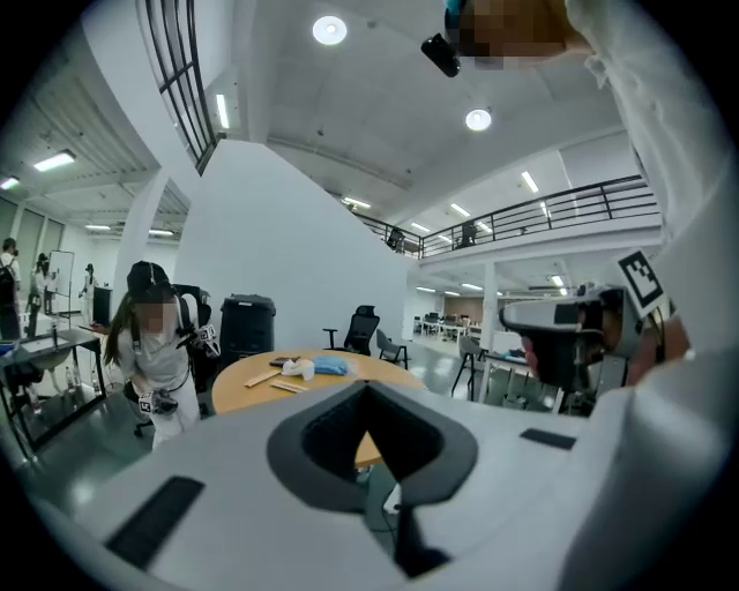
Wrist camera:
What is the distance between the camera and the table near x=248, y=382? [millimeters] Around 599 millimeters.
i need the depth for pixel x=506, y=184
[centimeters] That's 299.3 centimeters.
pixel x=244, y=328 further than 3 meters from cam no
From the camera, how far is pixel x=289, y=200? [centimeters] 224.5 centimeters.
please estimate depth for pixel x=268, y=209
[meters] Looks like 2.093 meters.
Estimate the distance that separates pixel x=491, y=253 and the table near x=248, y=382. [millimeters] They're about 4414 millimeters apart.
